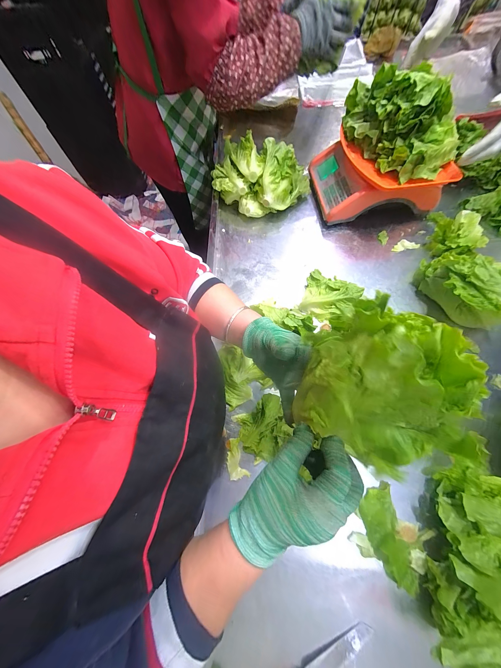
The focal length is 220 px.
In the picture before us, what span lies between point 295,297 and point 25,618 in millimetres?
548

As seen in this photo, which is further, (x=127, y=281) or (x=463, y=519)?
(x=463, y=519)

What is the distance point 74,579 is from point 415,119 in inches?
32.25

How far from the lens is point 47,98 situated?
4.290ft

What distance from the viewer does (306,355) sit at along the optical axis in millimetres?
280

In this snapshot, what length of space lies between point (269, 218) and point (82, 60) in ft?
5.537

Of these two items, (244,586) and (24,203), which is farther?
(244,586)

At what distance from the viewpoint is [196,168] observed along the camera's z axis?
80.0 centimetres

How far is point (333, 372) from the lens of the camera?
188 mm

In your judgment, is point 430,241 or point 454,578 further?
point 430,241

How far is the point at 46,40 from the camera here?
46.48 inches

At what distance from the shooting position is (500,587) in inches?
10.52

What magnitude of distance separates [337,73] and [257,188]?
0.835m

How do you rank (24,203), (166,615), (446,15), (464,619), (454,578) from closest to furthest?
(24,203), (166,615), (464,619), (454,578), (446,15)

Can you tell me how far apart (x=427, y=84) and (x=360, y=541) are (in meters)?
0.841

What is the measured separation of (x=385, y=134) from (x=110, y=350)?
69.9 centimetres

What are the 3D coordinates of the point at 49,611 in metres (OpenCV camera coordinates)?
(-0.118, 0.162, 0.132)

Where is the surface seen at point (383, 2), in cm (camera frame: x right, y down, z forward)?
(79.3, -197.8, 134.2)

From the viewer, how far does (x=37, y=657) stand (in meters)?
0.120

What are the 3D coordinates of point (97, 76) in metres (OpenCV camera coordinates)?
(-0.903, -1.518, 1.325)

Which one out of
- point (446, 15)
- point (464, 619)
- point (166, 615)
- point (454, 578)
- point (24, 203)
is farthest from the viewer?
point (446, 15)

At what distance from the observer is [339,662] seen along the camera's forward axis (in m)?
0.315

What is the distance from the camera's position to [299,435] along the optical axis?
21.8 centimetres
